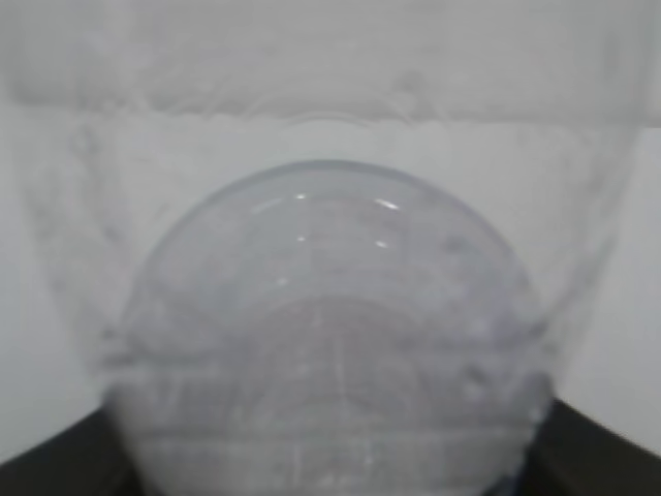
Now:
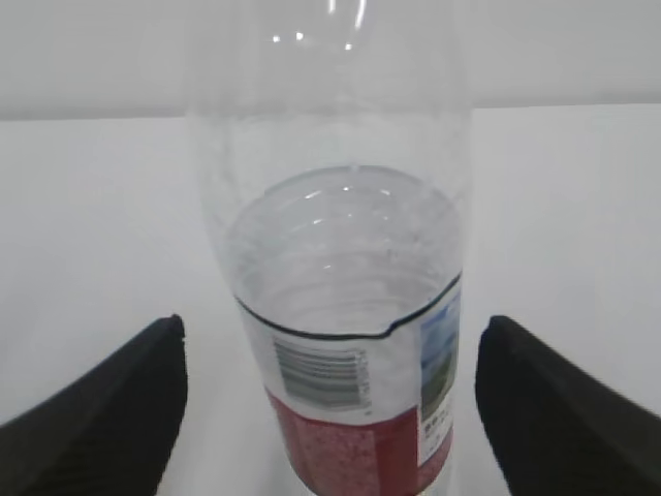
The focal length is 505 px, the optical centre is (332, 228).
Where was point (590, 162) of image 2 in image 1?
[637, 213]
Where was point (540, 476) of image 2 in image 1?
on the gripper
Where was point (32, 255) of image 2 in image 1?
out of view
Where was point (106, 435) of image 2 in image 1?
on the gripper
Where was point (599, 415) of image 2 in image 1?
on the gripper
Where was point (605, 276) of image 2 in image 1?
out of view
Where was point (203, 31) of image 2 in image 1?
[159, 15]
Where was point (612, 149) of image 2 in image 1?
out of view
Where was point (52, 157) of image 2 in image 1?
out of view
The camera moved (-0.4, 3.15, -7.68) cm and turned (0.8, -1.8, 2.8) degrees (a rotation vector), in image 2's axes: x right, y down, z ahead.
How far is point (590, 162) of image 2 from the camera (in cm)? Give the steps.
Same point in image 1: (637, 213)
Lens distortion: small
Corrected for the turn = (637, 213) rotated by (-0.8, 1.8, -2.8) degrees = (658, 204)
Disparity in x = 658 - 590 = 68 px
Pixels from centre = 658 - 332 = 326 px
Depth = (focal length × move right - pixels from centre × move ahead) / disparity = (505 × (-0.4) - 326 × (-7.68)) / 68 = (-202 - (-2503.68)) / 68 = 2301.68 / 68 = 33.8 cm
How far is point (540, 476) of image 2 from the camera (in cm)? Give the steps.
Same point in image 1: it moves with the camera, so can't triangulate
Estimated depth ≈ 8.6 cm
